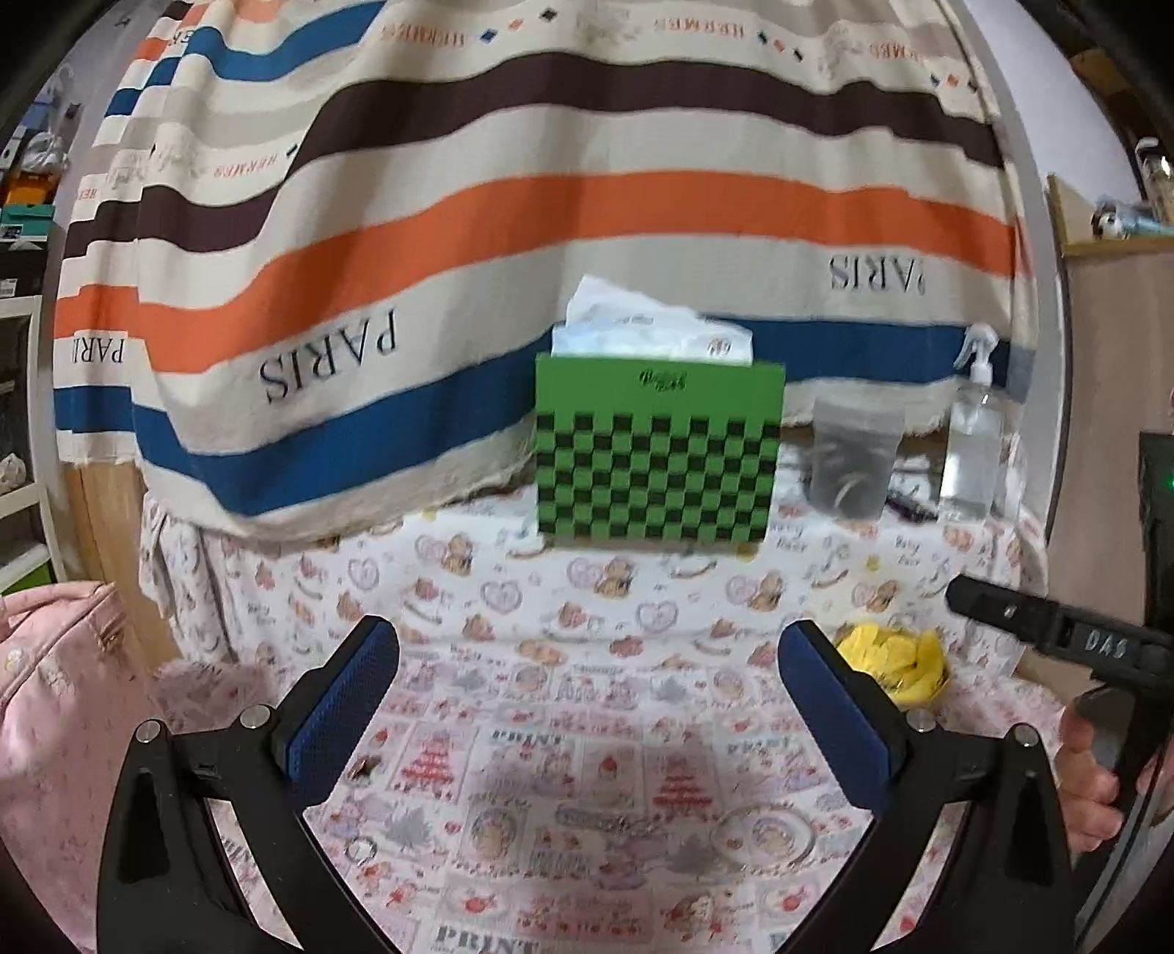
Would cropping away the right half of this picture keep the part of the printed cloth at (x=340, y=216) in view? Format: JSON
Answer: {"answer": "yes"}
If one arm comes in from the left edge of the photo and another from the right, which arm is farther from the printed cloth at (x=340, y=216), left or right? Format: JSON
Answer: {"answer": "right"}
